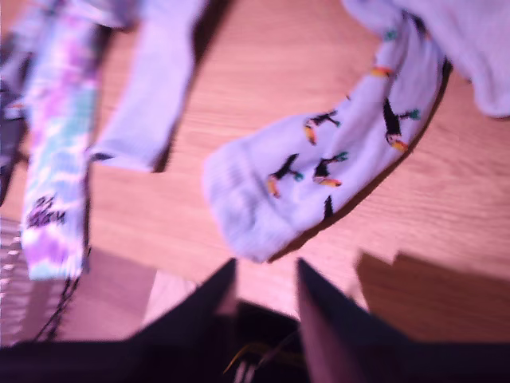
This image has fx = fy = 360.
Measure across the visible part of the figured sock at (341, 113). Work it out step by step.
Actual size ≈ 15.0 cm
Endpoints: (229, 243), (417, 27)
Size in pixels = √((417 - 229)² + (243 - 27)²) = 286 px
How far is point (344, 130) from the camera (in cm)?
19.0
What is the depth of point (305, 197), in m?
0.207
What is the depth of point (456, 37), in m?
0.178
